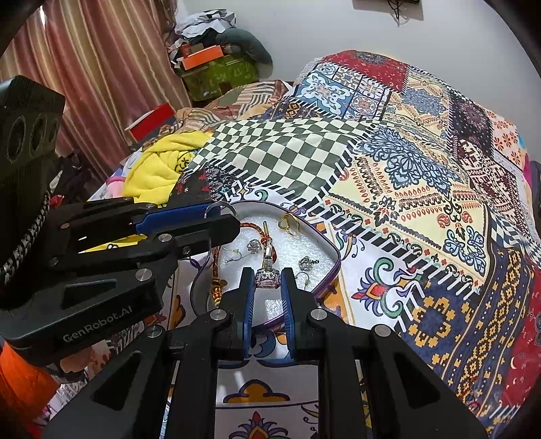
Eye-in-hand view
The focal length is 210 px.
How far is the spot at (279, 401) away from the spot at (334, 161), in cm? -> About 21.3cm.
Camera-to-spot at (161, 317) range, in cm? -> About 15.5cm.
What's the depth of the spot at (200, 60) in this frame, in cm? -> About 104.5cm.
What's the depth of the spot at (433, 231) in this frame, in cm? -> About 12.7cm.
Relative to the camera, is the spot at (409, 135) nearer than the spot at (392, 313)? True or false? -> False.
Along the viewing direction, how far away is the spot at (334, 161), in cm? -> About 19.5cm.
